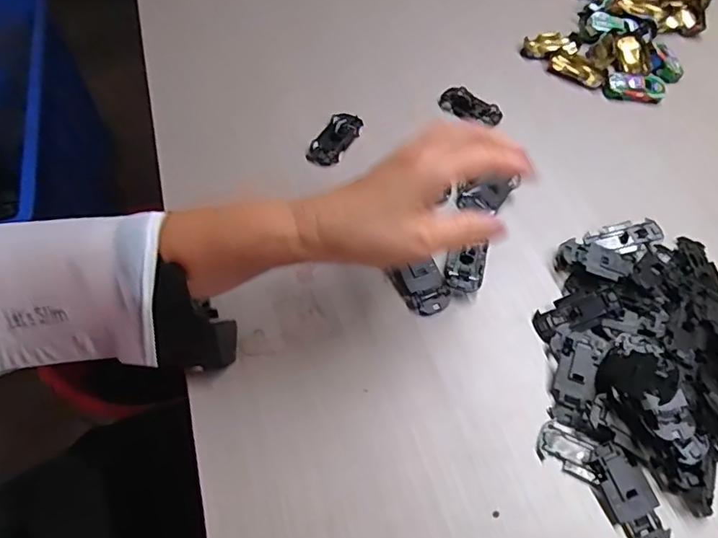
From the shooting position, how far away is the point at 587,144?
0.516 m

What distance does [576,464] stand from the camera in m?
0.357

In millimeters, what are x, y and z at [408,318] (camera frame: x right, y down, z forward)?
(39, 37, 413)

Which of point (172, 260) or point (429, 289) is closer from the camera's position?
point (172, 260)

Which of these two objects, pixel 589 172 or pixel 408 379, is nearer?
pixel 408 379

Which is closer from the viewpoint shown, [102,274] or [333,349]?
[102,274]

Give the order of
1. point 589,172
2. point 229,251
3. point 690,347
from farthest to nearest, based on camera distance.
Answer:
point 589,172 → point 690,347 → point 229,251

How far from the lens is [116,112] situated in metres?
1.480

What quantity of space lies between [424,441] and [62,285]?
24.2 centimetres

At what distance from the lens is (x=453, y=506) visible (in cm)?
34.4

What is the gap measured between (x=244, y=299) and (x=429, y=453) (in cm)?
17.4

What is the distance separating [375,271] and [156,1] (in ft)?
3.365

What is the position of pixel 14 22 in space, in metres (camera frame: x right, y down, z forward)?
(-0.764, -0.553, 1.270)

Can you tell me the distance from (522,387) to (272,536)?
7.46 inches

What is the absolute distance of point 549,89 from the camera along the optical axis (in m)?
0.561

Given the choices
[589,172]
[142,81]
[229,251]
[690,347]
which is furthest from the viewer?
[142,81]

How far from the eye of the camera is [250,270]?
1.124 feet

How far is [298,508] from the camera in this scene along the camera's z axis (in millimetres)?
344

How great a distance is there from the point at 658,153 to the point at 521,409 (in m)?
0.317

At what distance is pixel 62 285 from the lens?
33.5 centimetres

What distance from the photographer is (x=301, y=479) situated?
352 mm

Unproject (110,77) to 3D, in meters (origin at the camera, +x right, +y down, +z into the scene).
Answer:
(-0.610, -0.475, 1.387)

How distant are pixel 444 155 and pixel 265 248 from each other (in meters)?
0.121
